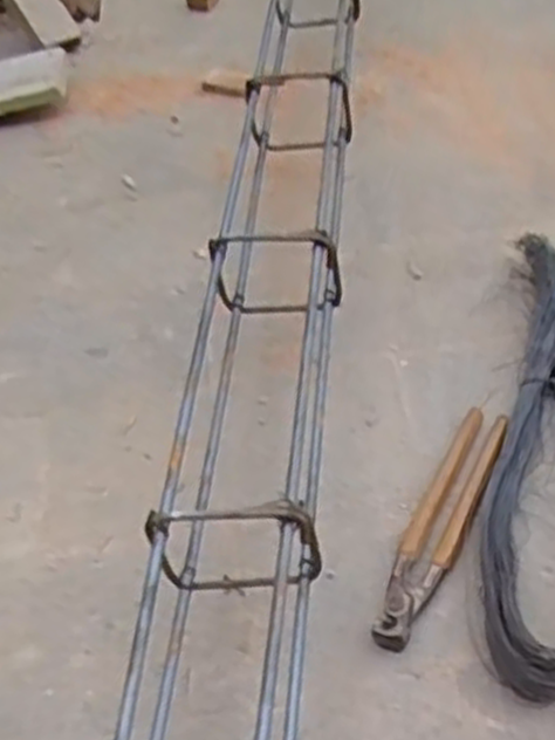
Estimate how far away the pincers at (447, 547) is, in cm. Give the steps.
Opposite edges: (499, 416), (381, 647)
Physical size ≈ 19.4 cm
Size in the image = sqrt((499 - 381)^2 + (647 - 416)^2) = 259 px
Focal length ≈ 930 px
Distance = focal length * physical size / size in the image = 930 * 19.4 / 259 = 69.7 cm
